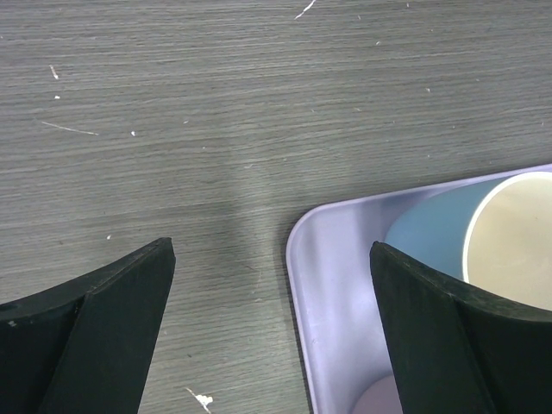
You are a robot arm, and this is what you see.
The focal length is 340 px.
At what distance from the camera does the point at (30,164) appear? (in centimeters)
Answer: Roughly 22 cm.
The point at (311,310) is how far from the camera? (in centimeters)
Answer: Roughly 24 cm from the viewpoint.
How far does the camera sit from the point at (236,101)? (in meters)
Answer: Close to 0.24 m.
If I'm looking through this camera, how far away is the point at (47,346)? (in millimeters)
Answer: It's about 67 mm away.
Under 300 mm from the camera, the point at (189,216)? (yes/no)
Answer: Yes.
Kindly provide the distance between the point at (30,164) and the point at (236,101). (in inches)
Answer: Roughly 6 in.
